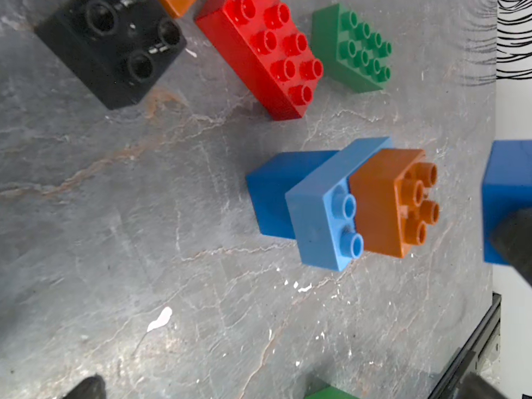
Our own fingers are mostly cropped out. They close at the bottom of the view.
For the fingertips to be even with the blue brick located at 519,188, the arm must advance 0.039 m.
The off-center distance of the blue brick located at 519,188 from the gripper centerline is 0.076 m right.
For the arm to point straight at the blue brick located at 519,188, its up/down shift in the gripper's own frame is 0.035 m up.
